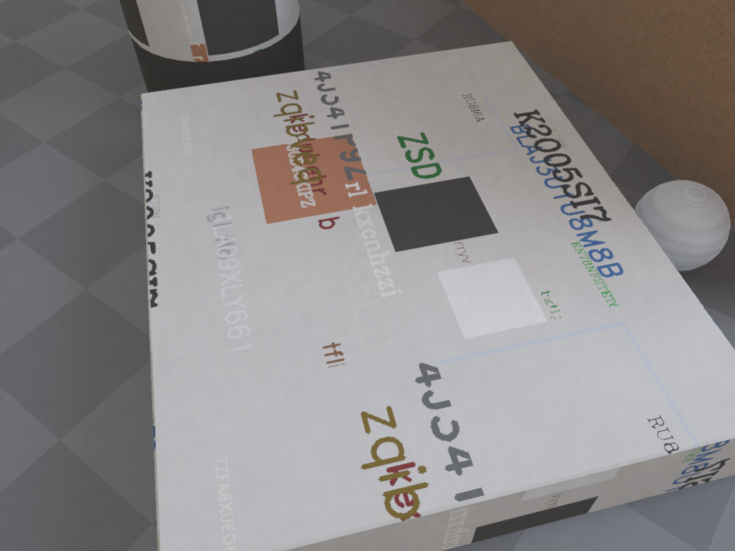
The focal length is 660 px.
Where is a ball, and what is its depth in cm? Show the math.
Location: (685, 222)
Edges: (662, 184), (714, 256)
Size in pixels = sqrt((714 - 662)^2 + (256 - 184)^2) = 89 px
Actual size ≈ 3.5 cm
Depth = focal length * actual size / size in pixels = 660 * 3.5 / 89 = 26.0 cm
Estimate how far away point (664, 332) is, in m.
0.215
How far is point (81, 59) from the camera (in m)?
0.389
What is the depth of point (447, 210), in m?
0.252
